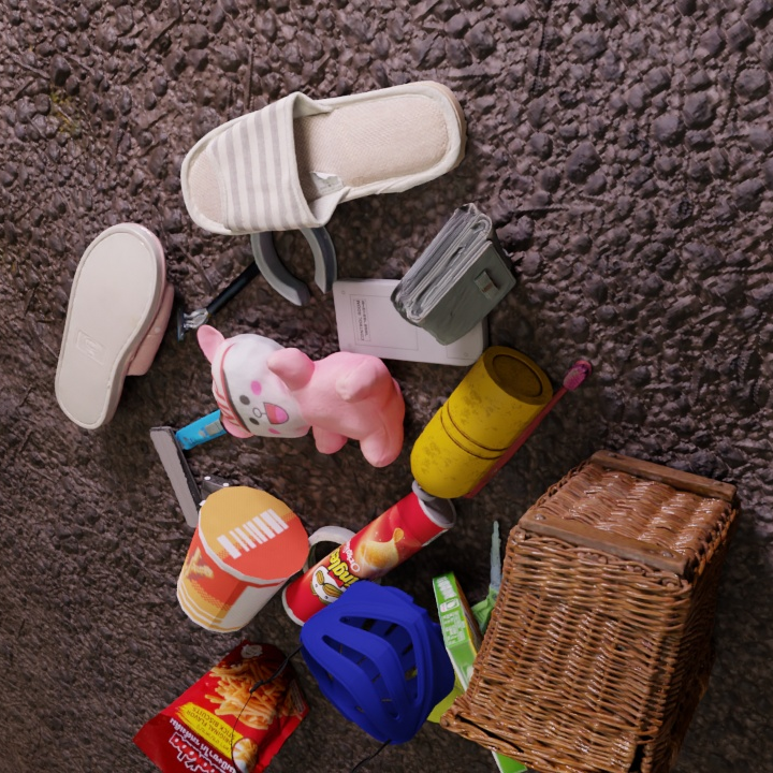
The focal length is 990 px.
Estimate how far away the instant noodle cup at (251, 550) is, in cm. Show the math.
Edge pixels: (264, 490), (220, 633)
True size parallel to the image plane ~ 16.4 cm
Size in pixels = sqrt((264 - 220)**2 + (633 - 490)**2) = 150 px
Depth = focal length * true size / size in pixels = 990 * 16.4 / 150 = 108.2 cm
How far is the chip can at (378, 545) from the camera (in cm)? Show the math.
Edge pixels: (294, 622), (446, 499)
True size parallel to the image plane ~ 19.9 cm
Size in pixels = sqrt((446 - 294)**2 + (622 - 499)**2) = 196 px
Depth = focal length * true size / size in pixels = 990 * 19.9 / 196 = 100.5 cm
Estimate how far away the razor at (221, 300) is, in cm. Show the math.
Edge pixels: (176, 328), (259, 270)
True size parallel to the image plane ~ 10.4 cm
Size in pixels = sqrt((259 - 176)**2 + (328 - 270)**2) = 101 px
Depth = focal length * true size / size in pixels = 990 * 10.4 / 101 = 101.9 cm
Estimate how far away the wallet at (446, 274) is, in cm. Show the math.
Edge pixels: (490, 217), (408, 322)
True size parallel to the image plane ~ 10.6 cm
Size in pixels = sqrt((490 - 408)**2 + (322 - 217)**2) = 133 px
Depth = focal length * true size / size in pixels = 990 * 10.6 / 133 = 78.9 cm
